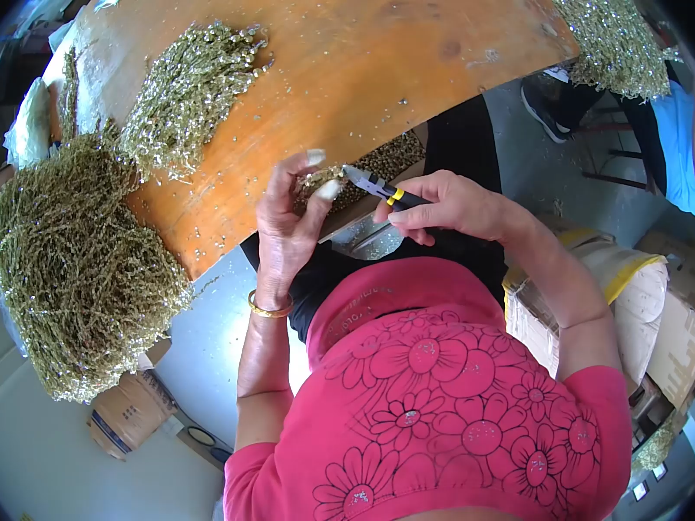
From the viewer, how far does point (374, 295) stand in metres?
0.335

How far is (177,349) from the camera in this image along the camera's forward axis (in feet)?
3.937

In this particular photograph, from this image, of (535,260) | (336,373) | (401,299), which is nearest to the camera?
(336,373)

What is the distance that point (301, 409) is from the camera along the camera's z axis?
0.652ft

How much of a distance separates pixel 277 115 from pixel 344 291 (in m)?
0.254

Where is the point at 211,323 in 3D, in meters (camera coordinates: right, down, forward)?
(-0.646, 0.294, 1.130)

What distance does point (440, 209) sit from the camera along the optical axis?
21.2 cm

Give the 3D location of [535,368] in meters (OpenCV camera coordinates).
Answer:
(0.157, 0.088, 0.169)

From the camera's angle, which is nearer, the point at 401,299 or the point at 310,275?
the point at 401,299

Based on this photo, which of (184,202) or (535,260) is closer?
(535,260)

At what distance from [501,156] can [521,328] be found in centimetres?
61.3

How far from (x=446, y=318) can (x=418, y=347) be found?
7.8cm

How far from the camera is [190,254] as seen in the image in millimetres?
355

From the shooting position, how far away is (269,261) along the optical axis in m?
0.254

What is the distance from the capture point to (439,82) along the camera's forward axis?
25.6 cm

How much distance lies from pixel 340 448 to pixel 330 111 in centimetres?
33.3

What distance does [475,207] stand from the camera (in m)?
0.202

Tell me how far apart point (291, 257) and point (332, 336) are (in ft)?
0.495

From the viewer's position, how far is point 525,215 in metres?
0.203

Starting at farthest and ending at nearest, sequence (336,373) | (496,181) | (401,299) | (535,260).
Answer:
(496,181) > (401,299) > (535,260) > (336,373)

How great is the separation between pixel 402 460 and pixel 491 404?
0.248ft

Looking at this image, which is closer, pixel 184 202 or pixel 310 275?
pixel 184 202

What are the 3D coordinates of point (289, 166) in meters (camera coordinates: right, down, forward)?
(-0.048, -0.081, 0.215)
